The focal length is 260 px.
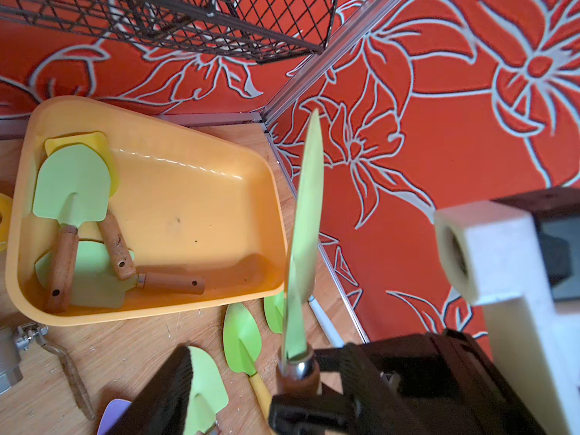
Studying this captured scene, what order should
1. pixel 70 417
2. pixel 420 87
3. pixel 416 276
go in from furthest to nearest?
pixel 416 276
pixel 420 87
pixel 70 417

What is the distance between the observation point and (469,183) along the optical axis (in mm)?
514

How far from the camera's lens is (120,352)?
29.8 cm

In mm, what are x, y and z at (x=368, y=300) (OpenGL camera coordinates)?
(201, -201, -709)

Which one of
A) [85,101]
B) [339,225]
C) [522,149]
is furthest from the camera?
[339,225]

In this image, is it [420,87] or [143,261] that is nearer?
[143,261]

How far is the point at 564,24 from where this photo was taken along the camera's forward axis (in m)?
0.399

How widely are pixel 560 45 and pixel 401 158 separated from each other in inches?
9.90

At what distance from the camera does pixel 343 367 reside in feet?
0.289

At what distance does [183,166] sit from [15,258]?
261 millimetres

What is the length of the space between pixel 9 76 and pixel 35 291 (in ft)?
0.739

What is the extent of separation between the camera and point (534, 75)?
428mm

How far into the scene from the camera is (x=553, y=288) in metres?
0.110

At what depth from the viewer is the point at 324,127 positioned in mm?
639

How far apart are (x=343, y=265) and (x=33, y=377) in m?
0.625

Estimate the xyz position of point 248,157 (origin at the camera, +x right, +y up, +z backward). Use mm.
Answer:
(-78, 105, -475)

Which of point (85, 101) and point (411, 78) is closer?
point (85, 101)

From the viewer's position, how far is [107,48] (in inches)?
11.55

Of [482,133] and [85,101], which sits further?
[482,133]

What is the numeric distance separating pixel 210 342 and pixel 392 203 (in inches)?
18.07

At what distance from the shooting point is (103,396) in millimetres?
275

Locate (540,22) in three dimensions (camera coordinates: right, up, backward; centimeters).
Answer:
(36.4, 26.8, -41.0)
